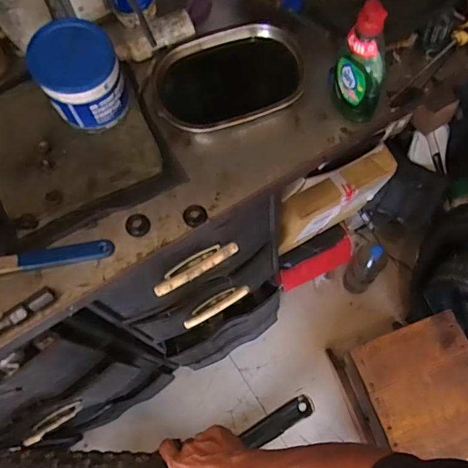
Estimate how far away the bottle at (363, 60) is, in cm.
58.6
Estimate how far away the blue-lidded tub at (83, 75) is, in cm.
59.7
